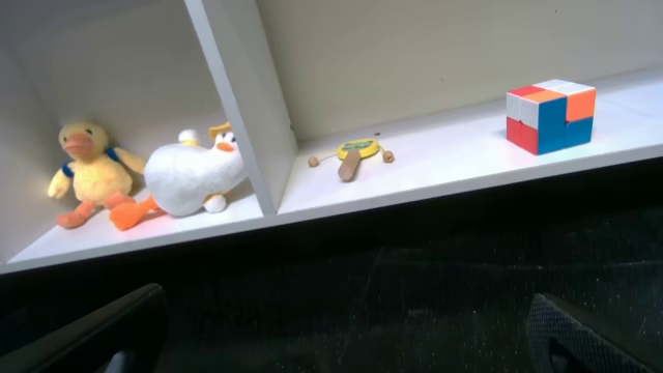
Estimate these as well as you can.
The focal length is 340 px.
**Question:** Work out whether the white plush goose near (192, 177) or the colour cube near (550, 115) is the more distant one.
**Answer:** white plush goose

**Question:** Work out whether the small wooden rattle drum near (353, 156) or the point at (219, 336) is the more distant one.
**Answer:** small wooden rattle drum near (353, 156)

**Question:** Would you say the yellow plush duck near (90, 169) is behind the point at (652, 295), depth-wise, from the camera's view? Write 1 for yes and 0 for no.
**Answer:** 1

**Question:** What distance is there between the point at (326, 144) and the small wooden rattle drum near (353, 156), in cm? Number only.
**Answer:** 10

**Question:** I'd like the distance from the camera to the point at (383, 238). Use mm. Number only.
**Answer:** 396

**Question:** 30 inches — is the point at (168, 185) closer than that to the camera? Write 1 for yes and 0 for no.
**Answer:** 1

